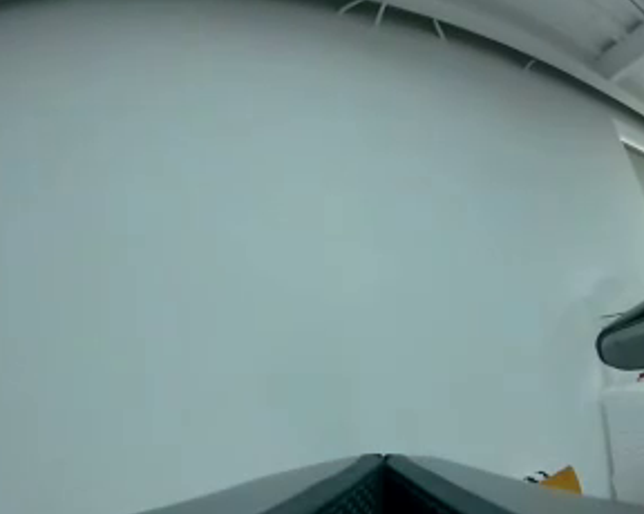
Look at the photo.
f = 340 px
**Depth check: which is nearer the camera, the point at 629,21 or the point at 258,56?**
point at 258,56

**Does the point at 481,450 or the point at 497,316 sit farther from the camera?**
point at 497,316

**Which is at less depth: the point at 226,410 or the point at 412,383?**
point at 226,410

**What's the 3D distance the point at 481,450 to the point at 376,430? Report lengths in millimetres. Digits only.**
392

**What distance separates the point at 376,430 from the camera? Report lengths in millimetres. Digits only.**
877

**Give an estimate of the distance between the point at 412,383 and the point at 629,21. Report lengths in millimetres. Digits only.**
2669

**How far do you reckon the point at 226,410 is from the point at 258,56? Report lengths in millimetres. Digits only.**
1237

